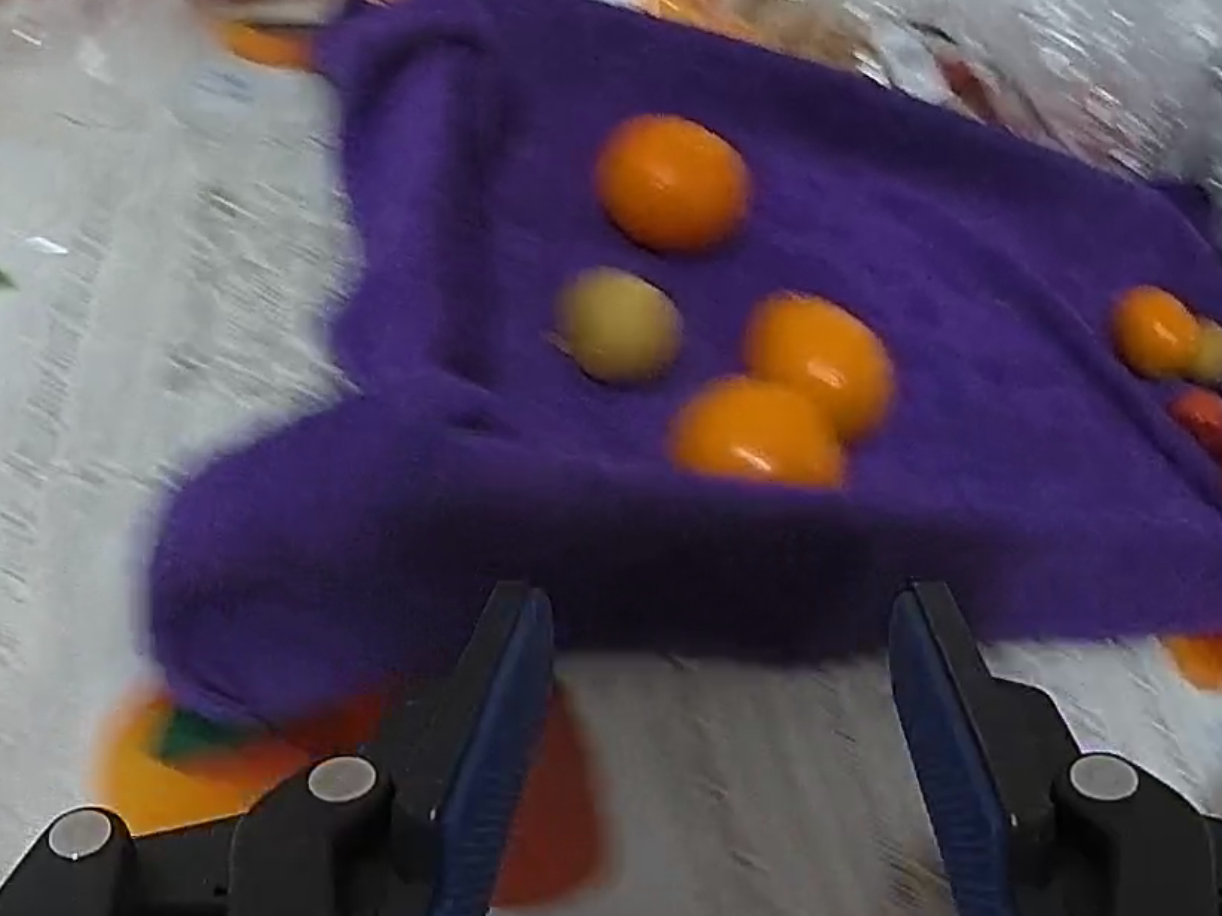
Q1. If the camera panned right, would the purple towel seen at (x=328, y=557)'s distance from the centre of the view grow?
A: yes B: no
A1. A

Q2. If this photo were printed and then turned round through a half circle, which side would the purple towel seen at (x=328, y=557) be on, left or right?
A: left B: right
A2. B

